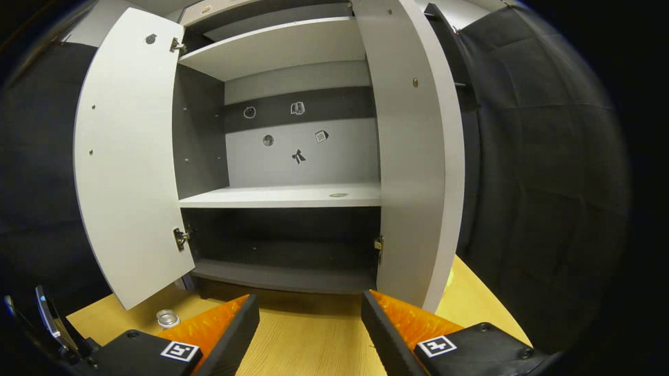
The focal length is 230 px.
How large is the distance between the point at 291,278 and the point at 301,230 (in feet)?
0.770

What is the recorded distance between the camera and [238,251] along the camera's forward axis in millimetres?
617

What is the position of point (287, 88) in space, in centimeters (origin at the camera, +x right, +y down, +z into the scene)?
(-13.1, -34.4, 59.4)

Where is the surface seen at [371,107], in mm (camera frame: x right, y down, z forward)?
(112, -261, 586)

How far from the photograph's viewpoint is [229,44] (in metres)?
0.379

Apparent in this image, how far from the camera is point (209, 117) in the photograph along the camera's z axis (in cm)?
54.8

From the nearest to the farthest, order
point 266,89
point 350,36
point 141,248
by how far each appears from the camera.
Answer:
point 141,248, point 350,36, point 266,89

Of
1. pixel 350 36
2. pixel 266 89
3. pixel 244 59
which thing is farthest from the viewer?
pixel 266 89

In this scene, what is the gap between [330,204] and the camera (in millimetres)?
407

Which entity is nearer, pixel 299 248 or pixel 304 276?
pixel 304 276

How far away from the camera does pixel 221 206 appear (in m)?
0.418

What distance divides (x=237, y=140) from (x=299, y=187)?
281 millimetres

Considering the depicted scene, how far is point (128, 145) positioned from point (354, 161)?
1.859ft

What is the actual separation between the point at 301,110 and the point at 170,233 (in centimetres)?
51.9

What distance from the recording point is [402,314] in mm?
100

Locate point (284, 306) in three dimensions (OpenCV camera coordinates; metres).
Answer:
(-0.121, 0.354, 0.489)

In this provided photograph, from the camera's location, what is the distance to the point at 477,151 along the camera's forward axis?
0.959 metres

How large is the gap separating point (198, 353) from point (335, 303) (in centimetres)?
53.7

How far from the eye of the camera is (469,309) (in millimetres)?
403

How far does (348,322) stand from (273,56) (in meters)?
0.810

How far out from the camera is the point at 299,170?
0.641 meters

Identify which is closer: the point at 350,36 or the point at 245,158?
the point at 350,36

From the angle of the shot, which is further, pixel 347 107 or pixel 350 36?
pixel 347 107
